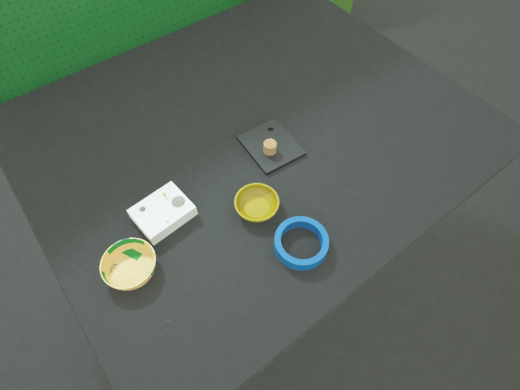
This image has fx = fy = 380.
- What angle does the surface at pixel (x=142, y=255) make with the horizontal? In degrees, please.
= 1
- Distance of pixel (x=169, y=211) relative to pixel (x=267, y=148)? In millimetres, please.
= 240
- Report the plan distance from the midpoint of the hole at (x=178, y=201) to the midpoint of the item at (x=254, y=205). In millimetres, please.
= 149
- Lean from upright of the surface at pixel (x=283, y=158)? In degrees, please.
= 90
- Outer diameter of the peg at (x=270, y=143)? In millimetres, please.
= 28
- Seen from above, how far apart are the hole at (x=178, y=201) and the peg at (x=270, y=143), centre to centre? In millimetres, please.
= 227
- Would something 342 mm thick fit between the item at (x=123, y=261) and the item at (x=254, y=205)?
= No
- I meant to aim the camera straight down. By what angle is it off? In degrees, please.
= 33
